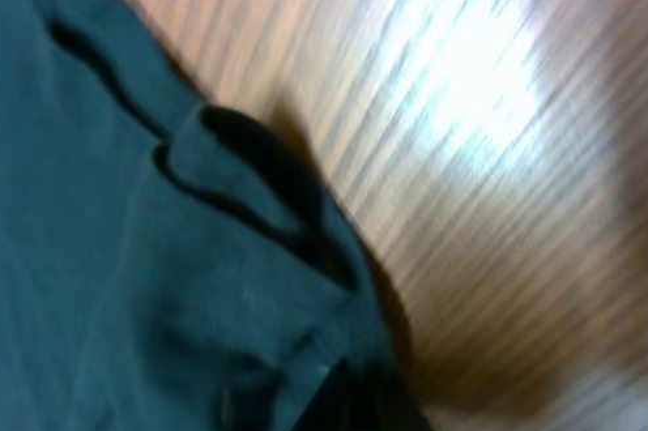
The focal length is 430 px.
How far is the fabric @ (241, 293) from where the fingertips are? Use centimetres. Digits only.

3.6

